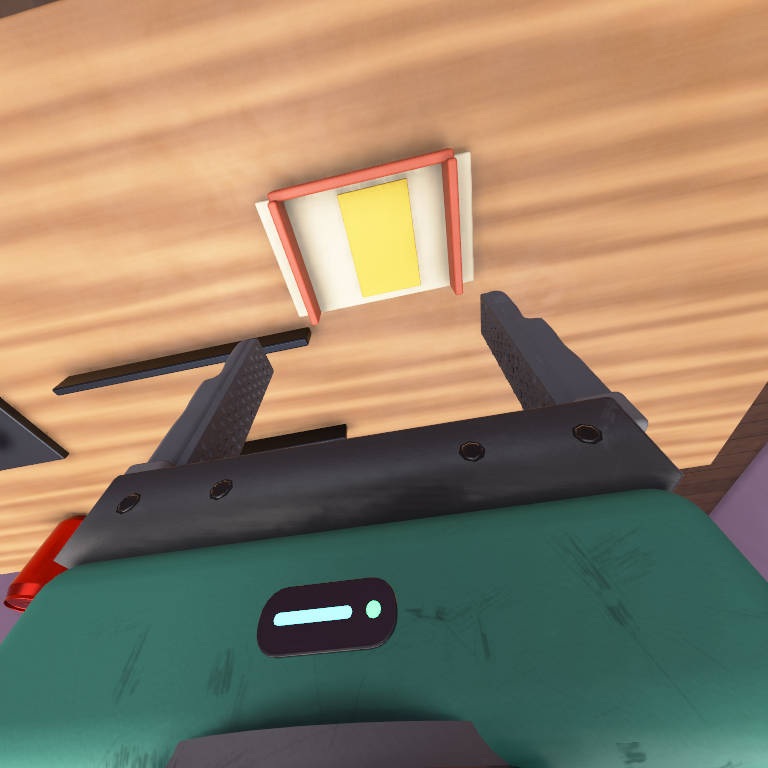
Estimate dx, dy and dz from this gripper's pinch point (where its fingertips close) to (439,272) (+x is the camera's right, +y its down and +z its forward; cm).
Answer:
(5.7, -7.8, 13.9)

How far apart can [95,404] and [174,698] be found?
0.45 meters

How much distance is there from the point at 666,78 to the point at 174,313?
1.416ft

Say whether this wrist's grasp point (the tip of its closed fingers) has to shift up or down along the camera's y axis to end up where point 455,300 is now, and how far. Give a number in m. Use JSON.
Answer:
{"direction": "up", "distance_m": 0.059}

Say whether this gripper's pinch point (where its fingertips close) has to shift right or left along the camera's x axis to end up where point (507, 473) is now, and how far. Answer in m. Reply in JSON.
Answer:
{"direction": "right", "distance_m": 0.028}

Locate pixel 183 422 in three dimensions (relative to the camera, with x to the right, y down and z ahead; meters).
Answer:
(-0.067, 0.013, 0.107)

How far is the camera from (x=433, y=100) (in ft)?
0.73

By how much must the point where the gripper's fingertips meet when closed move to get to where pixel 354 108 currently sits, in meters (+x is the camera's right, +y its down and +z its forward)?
(-0.014, -0.169, 0.072)

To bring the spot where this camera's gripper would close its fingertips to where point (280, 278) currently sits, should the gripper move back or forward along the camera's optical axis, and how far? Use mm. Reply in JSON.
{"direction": "forward", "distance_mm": 141}

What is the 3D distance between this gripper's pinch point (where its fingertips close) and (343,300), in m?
0.16

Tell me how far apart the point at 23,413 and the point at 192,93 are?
15.85 inches

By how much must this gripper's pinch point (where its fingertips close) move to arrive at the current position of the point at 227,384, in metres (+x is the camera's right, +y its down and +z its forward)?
(-0.053, 0.023, -0.029)

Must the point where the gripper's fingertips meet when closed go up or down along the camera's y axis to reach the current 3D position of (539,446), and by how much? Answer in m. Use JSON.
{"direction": "down", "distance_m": 0.034}

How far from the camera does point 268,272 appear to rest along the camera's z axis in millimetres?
288

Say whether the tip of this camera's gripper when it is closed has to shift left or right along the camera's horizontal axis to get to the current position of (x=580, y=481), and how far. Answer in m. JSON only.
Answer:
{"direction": "right", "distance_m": 0.038}

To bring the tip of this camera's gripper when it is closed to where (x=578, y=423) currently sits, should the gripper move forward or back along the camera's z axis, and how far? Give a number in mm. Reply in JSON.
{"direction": "back", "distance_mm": 91}

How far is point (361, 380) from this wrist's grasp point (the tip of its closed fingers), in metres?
0.22

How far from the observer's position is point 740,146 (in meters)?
0.25

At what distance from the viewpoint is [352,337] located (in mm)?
332

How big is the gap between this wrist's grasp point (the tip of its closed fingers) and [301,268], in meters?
0.15
